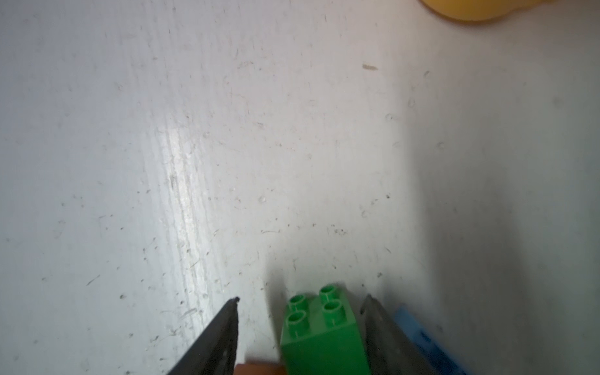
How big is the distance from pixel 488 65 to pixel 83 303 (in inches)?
9.92

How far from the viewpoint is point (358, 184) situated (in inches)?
4.70

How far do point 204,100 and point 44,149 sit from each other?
0.09 metres

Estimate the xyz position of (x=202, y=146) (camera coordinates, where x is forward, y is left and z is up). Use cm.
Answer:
(12.0, 5.3, 2.1)

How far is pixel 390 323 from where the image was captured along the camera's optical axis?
0.252 ft

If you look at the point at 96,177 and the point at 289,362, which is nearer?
the point at 289,362

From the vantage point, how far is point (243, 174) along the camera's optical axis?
120 millimetres

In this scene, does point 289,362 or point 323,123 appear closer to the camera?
point 289,362

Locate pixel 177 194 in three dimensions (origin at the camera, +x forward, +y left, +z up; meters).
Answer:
(0.120, 0.067, -0.003)

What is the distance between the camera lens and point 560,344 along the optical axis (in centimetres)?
11.6

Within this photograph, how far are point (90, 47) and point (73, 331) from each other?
0.475ft

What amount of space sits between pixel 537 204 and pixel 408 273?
79 mm

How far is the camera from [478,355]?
0.12m

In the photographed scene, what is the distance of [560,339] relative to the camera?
11.6 cm

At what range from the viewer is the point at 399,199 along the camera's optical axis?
4.68 inches

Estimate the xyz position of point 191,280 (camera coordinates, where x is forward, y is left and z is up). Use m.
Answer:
(0.119, 0.058, -0.047)

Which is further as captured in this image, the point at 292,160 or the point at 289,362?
the point at 292,160

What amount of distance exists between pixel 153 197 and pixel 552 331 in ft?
0.74

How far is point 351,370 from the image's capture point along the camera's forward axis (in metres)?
0.09

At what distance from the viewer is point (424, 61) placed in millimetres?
121

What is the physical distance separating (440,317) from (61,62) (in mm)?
246
